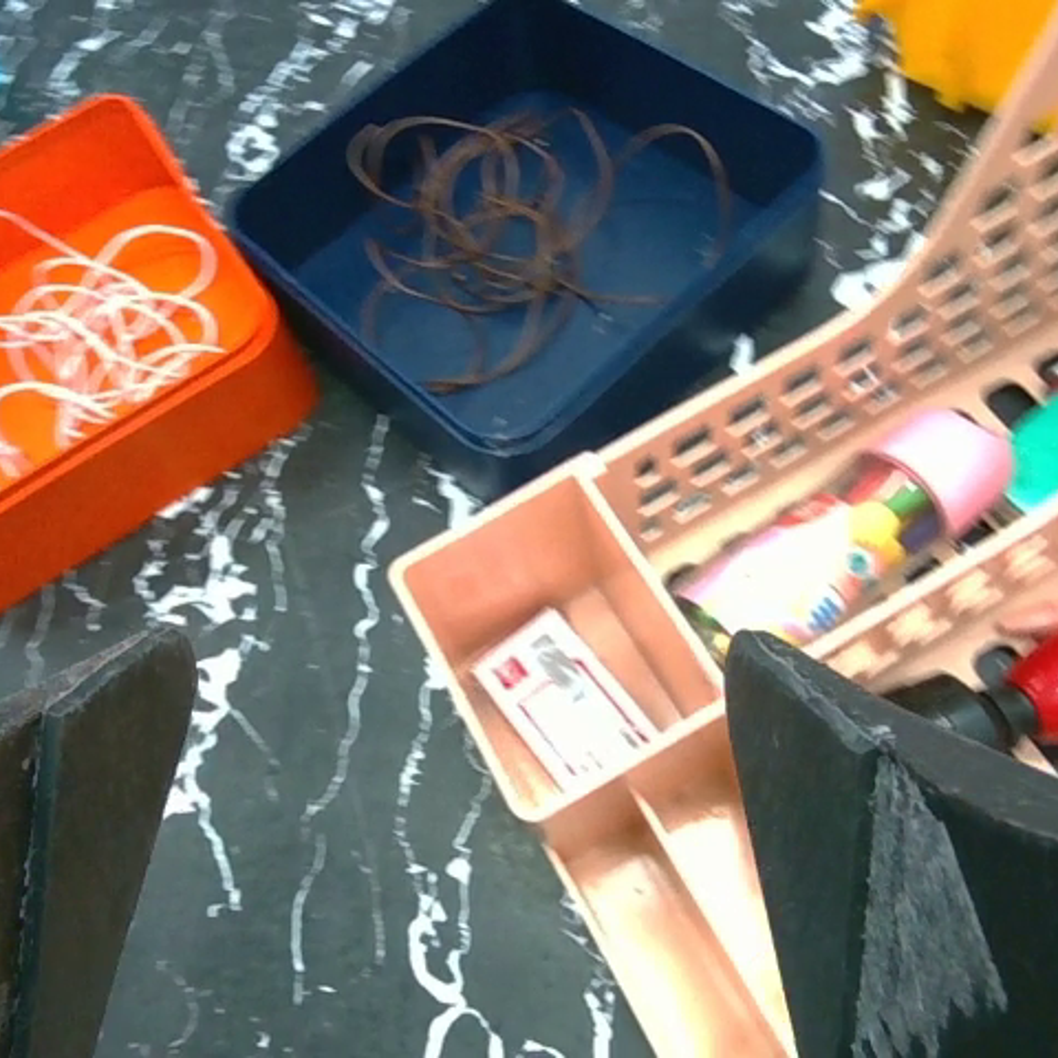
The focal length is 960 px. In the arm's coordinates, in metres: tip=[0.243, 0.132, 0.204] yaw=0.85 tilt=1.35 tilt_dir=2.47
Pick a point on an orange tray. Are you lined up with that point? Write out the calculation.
Orange tray: pixel (89, 177)
Spot straight below the gripper: (553, 800)
Gap right in the picture ~ -0.227 m
Gap up in the picture ~ 0.324 m
Picture right, in the arm's axes = (cos(yaw), sin(yaw)) = (cos(0.85), sin(0.85)) = (0.660, 0.751)
Picture up, in the arm's axes = (-sin(yaw), cos(yaw)) = (-0.751, 0.660)
Move = gap right * picture right + gap up * picture up = -0.227 * (0.660, 0.751) + 0.324 * (-0.751, 0.660) = (-0.393, 0.043) m
Target = tip + move = (0.243, 0.132) + (-0.393, 0.043) = (-0.150, 0.175) m
Length of the move = sqrt((-0.393)**2 + 0.043**2) = 0.395 m
Lined up (within 0.02 m)? 0.395 >= 0.02, so no
